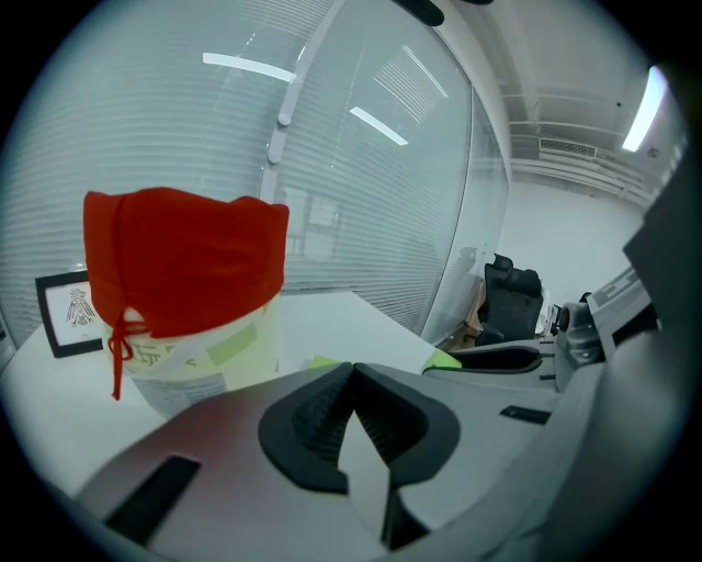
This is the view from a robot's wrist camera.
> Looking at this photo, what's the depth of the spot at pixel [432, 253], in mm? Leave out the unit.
869
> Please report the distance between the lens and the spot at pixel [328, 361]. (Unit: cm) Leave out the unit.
21.5
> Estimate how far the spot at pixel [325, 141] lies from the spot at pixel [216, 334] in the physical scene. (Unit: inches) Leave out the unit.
19.2
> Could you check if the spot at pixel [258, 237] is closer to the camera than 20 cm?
Yes.
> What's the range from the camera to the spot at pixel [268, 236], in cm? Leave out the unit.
10.1
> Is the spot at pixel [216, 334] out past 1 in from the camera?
Yes.
